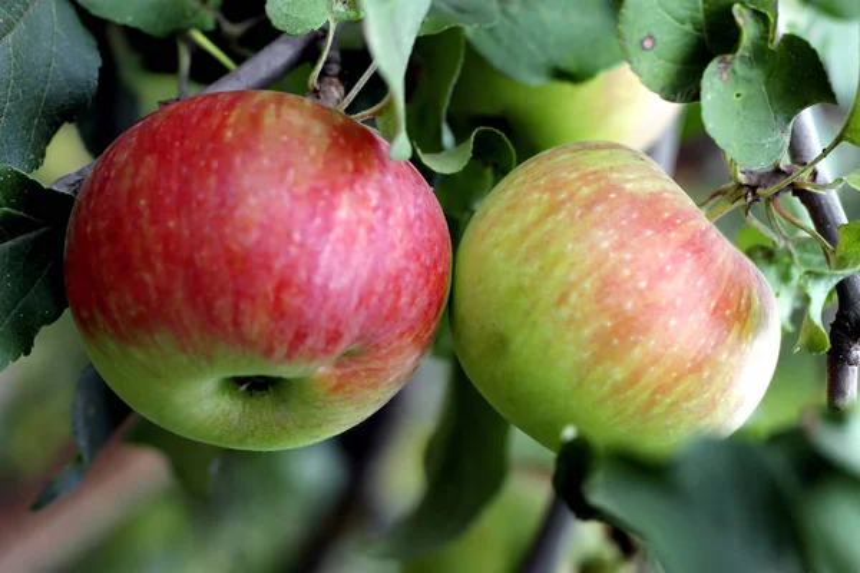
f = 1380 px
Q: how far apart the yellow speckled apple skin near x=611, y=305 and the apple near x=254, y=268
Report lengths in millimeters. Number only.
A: 73
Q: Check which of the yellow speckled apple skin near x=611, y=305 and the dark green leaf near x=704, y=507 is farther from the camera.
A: yellow speckled apple skin
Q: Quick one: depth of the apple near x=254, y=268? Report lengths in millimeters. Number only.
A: 251
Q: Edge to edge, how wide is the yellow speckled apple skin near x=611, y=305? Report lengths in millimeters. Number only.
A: 69
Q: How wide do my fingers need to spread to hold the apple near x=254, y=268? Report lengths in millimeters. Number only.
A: 72
